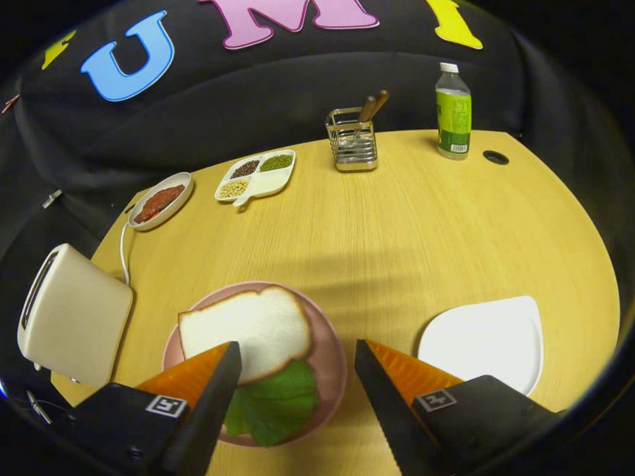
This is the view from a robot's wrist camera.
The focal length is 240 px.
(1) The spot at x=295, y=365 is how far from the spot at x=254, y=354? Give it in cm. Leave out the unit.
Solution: 4.0
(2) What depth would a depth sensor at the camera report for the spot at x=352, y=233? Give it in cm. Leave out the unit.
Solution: 31.2
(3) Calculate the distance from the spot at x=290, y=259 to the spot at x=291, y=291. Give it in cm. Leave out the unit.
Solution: 7.4
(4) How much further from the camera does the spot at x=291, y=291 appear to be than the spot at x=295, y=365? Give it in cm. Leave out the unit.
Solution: 5.5
